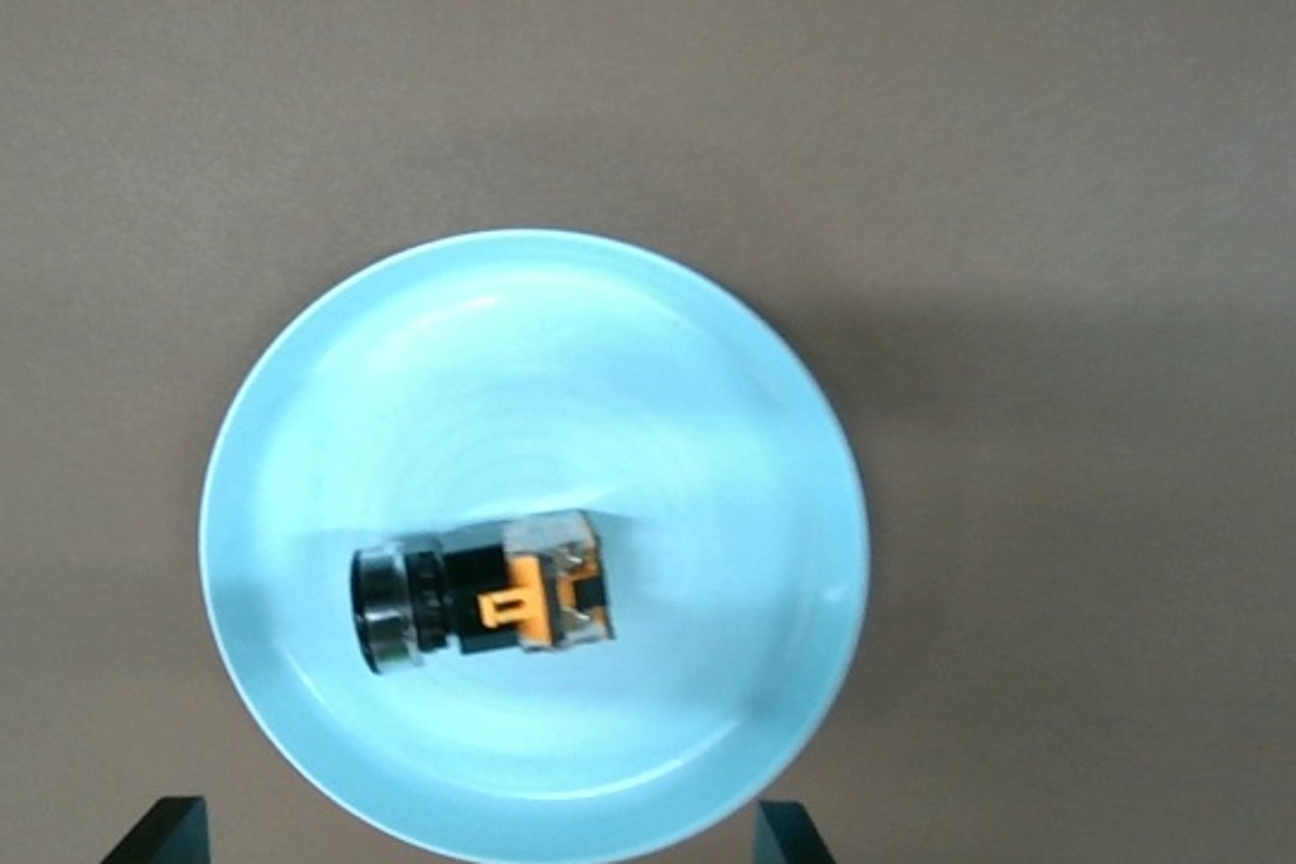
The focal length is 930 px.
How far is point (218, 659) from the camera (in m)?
0.293
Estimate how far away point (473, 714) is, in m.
0.286
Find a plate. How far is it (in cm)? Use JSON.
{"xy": [509, 373], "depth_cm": 26.0}
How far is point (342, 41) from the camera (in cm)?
24.7
